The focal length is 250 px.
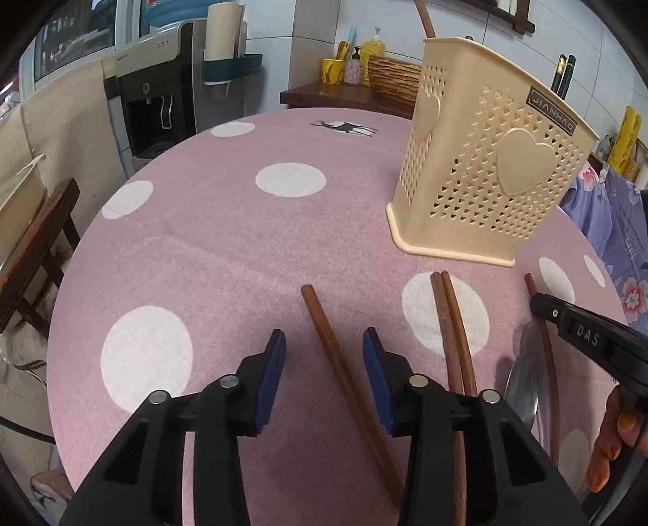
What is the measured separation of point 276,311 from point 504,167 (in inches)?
6.57

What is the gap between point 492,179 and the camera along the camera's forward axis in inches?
4.89

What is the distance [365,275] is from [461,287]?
7.6 centimetres

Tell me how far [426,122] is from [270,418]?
0.187 metres

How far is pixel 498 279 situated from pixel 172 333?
245 mm

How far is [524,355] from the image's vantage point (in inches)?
4.32

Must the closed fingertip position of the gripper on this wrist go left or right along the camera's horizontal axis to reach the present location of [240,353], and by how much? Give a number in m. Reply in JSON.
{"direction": "left", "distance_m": 0.044}

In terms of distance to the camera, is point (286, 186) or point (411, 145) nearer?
point (411, 145)

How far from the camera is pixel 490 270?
0.595 ft

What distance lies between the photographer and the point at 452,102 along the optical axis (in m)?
0.094

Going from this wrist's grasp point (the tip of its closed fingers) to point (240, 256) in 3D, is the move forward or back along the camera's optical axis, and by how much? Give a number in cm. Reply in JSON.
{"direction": "forward", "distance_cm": 3.2}

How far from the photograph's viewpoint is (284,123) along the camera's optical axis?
0.348m

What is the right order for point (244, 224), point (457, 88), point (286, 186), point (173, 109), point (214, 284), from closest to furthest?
point (457, 88), point (214, 284), point (244, 224), point (286, 186), point (173, 109)

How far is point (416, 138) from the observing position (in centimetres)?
14.5

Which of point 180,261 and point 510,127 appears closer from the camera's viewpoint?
point 510,127

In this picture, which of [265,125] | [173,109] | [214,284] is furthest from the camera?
[173,109]

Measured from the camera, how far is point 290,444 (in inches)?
3.73

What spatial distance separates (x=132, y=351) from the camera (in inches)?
4.29

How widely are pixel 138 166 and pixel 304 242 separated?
819 mm

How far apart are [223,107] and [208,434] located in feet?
2.601

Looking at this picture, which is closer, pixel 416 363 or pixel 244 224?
pixel 416 363

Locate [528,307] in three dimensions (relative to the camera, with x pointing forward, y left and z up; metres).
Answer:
(0.159, -0.175, -0.031)

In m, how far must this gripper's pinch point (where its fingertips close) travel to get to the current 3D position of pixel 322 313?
0.013

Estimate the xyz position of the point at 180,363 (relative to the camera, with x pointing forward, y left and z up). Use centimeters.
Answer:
(11.2, 7.8, -5.0)

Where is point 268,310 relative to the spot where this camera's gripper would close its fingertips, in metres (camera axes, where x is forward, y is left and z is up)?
(0.009, 0.032, 0.012)

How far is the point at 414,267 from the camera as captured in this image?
0.173 metres

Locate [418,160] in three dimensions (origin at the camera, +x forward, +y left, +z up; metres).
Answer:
(0.146, -0.063, 0.074)
